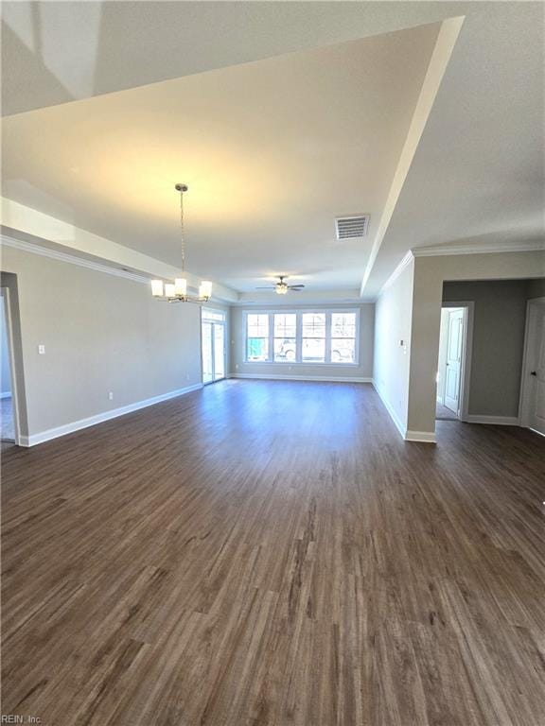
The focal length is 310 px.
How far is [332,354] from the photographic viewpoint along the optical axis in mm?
10125

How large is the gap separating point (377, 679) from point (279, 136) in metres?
3.12

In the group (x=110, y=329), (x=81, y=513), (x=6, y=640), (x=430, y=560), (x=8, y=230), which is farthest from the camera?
(x=110, y=329)

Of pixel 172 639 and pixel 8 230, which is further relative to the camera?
pixel 8 230

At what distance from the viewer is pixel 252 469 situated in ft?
11.5

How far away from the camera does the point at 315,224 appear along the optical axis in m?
3.95

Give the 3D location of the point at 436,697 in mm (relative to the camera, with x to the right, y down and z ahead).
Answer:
(676, 1378, 1272)

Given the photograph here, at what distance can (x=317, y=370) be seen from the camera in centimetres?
1021

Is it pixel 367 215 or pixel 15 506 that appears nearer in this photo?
pixel 15 506

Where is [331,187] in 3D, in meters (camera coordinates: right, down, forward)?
(0.56, -1.67, 2.95)

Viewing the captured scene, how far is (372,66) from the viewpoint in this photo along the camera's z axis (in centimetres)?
160

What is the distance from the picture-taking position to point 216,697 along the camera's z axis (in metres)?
1.27

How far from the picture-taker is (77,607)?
1698 mm

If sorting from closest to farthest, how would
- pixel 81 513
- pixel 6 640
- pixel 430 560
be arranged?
pixel 6 640
pixel 430 560
pixel 81 513

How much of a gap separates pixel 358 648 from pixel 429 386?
11.7 ft

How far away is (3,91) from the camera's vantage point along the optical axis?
1567 mm

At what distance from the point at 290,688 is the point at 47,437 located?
14.8 ft

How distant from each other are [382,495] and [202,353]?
22.1 ft

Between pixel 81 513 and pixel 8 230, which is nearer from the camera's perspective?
pixel 81 513

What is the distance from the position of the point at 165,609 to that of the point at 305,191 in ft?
11.3

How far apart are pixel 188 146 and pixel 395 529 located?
3321 mm

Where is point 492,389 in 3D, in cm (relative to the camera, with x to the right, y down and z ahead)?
(383, 47, 537)

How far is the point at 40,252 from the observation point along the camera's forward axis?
165 inches
